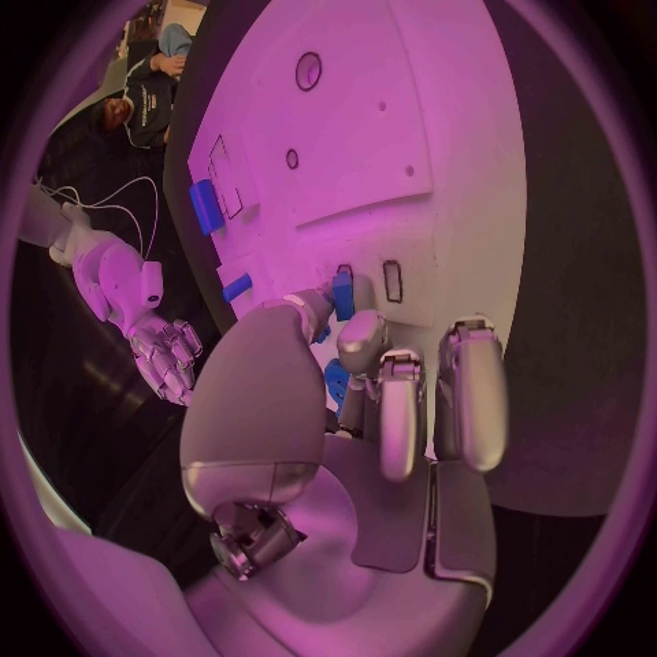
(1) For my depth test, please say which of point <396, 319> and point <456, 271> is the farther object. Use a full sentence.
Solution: For point <396, 319> versus point <456, 271>, the deeper object is point <396, 319>.
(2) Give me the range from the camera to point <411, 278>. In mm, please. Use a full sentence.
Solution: Relative to the camera, point <411, 278> sits at a depth of 115 millimetres.
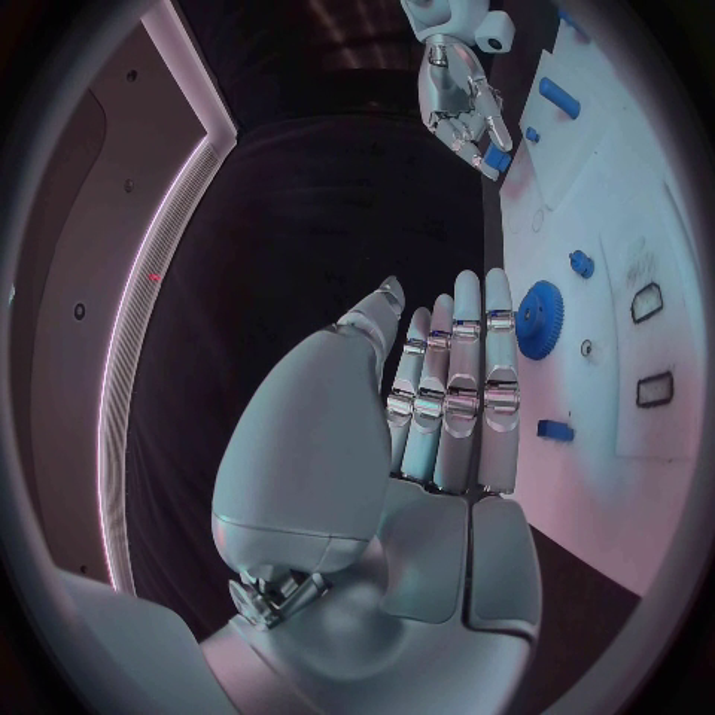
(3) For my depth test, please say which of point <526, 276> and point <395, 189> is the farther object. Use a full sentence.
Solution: For point <526, 276> versus point <395, 189>, the deeper object is point <395, 189>.
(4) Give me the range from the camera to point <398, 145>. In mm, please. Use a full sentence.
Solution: Relative to the camera, point <398, 145> sits at a depth of 641 millimetres.
